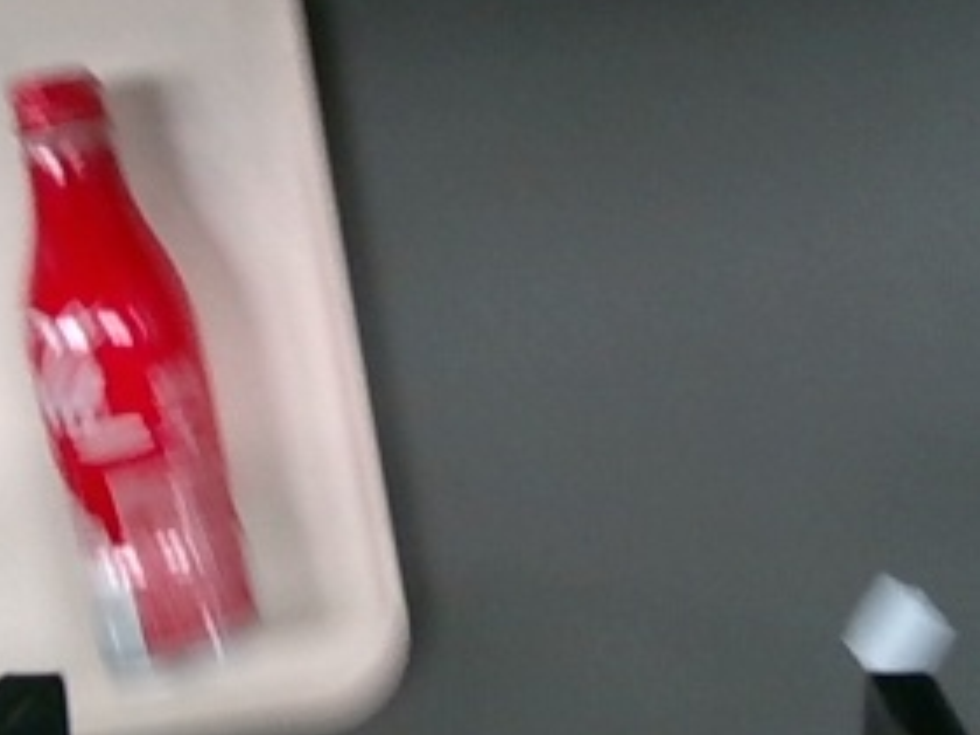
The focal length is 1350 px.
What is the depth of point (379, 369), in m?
0.450
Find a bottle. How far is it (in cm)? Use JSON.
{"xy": [113, 341], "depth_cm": 40.2}
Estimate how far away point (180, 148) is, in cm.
44.6
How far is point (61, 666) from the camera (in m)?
0.456
